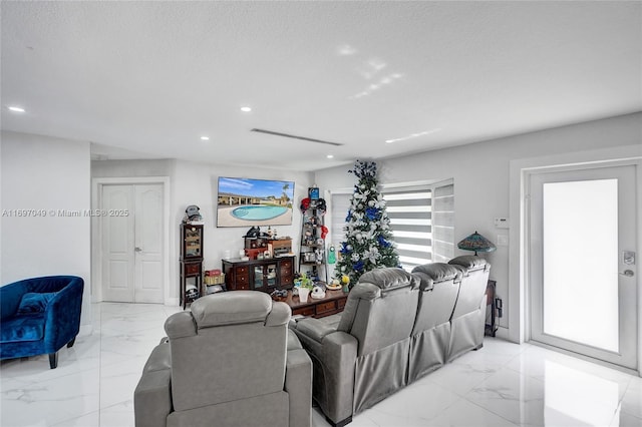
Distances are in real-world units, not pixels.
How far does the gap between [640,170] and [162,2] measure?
4007 mm

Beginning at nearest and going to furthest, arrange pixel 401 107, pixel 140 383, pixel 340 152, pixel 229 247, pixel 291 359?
pixel 140 383 < pixel 291 359 < pixel 401 107 < pixel 340 152 < pixel 229 247

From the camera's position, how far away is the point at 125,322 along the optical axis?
442 centimetres

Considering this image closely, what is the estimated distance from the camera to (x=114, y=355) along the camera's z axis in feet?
11.0

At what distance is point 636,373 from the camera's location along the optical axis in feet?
9.67

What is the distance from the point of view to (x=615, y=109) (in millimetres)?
2729

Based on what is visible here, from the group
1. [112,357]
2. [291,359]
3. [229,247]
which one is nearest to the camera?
[291,359]

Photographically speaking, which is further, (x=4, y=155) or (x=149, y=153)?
(x=149, y=153)

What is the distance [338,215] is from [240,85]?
4.54 meters

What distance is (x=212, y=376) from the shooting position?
5.67 ft

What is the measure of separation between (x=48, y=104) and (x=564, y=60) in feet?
12.4

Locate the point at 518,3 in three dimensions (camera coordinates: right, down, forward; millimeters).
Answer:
(857, -914, 1362)

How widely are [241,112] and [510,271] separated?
3467 millimetres

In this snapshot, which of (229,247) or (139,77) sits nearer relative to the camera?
(139,77)

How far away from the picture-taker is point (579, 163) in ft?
10.4

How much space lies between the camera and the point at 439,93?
7.77 ft

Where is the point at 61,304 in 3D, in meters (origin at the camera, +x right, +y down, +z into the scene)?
(-2.56, 0.89, 3.09)

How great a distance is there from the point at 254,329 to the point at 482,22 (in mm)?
1959

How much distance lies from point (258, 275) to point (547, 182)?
14.8 feet

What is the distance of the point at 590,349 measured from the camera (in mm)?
3268

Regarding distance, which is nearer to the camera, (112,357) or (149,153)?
(112,357)

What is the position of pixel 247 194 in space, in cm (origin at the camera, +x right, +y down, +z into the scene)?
(-140, -35, 596)

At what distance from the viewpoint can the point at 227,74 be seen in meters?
2.04
